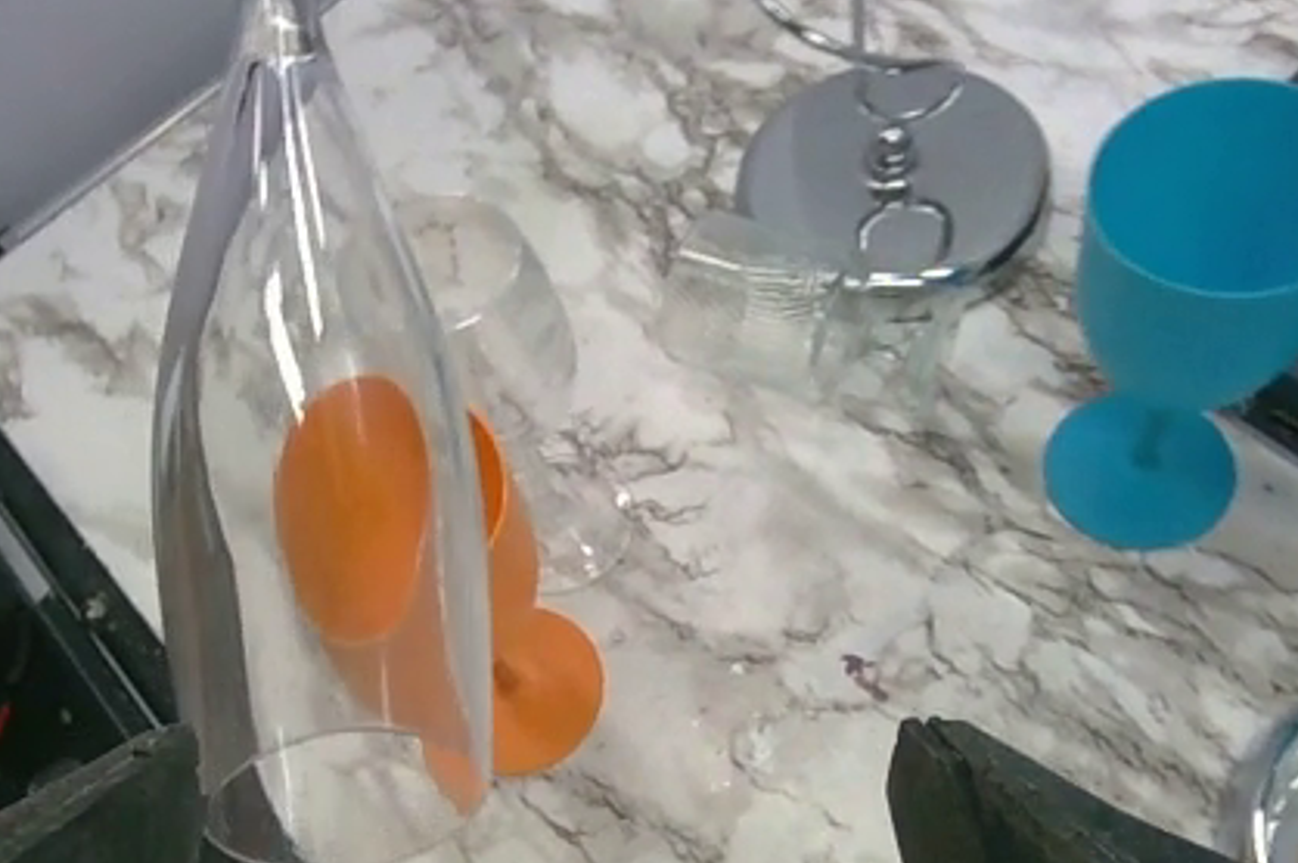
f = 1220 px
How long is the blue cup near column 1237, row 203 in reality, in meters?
0.181
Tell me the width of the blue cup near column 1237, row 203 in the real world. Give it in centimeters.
7.6
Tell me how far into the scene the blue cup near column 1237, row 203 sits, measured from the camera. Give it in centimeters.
40.0
